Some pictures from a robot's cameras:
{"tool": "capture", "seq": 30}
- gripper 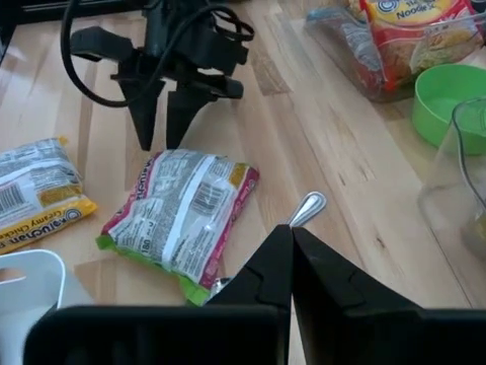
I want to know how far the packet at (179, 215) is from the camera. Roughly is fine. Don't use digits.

Twenty-eight centimetres.

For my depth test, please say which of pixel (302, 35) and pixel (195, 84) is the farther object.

Pixel (302, 35).

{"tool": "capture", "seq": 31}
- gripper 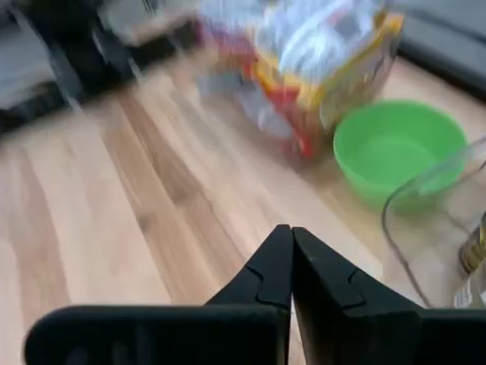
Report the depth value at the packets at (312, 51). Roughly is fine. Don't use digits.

Twenty-nine centimetres.

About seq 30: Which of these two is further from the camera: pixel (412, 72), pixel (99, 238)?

Pixel (412, 72).

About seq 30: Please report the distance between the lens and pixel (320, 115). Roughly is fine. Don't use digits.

Forty-one centimetres.

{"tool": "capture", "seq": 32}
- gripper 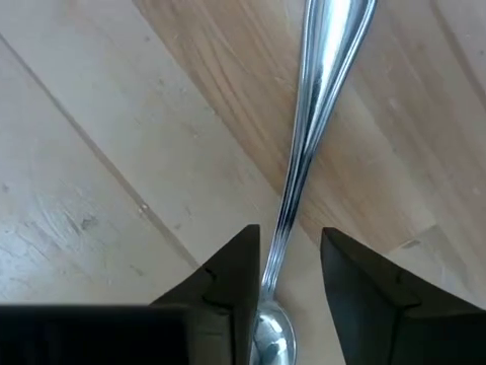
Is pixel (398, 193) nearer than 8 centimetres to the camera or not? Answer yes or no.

No.

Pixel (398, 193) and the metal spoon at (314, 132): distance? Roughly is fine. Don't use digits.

Four centimetres.

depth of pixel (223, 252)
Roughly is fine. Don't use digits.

Eight centimetres.

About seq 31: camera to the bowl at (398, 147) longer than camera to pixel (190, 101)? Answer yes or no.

No.

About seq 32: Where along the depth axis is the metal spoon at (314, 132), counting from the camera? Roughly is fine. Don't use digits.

Eleven centimetres.

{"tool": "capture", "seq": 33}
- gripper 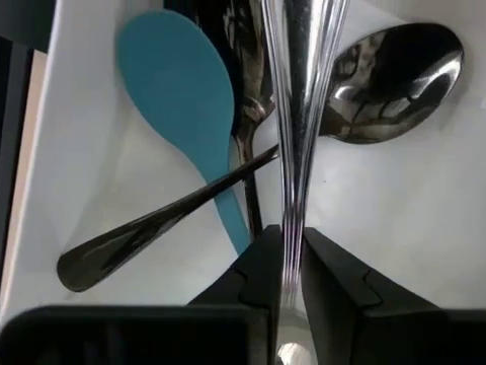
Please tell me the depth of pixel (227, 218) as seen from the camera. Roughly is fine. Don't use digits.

Fourteen centimetres.

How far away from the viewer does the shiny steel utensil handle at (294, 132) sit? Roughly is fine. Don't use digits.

Nine centimetres.

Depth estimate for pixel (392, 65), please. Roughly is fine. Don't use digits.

Twelve centimetres.

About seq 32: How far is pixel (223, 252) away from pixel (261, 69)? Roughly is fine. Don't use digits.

Six centimetres.

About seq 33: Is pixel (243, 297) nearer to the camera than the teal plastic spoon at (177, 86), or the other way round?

Pixel (243, 297).

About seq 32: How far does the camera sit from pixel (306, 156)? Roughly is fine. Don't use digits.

Twelve centimetres.

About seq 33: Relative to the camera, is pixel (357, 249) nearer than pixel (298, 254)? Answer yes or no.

No.

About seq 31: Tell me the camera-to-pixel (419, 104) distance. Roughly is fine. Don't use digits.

Thirty-two centimetres.

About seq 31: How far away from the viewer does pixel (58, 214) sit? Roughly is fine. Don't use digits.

Forty-one centimetres.

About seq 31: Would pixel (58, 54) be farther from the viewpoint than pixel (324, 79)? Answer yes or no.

Yes.

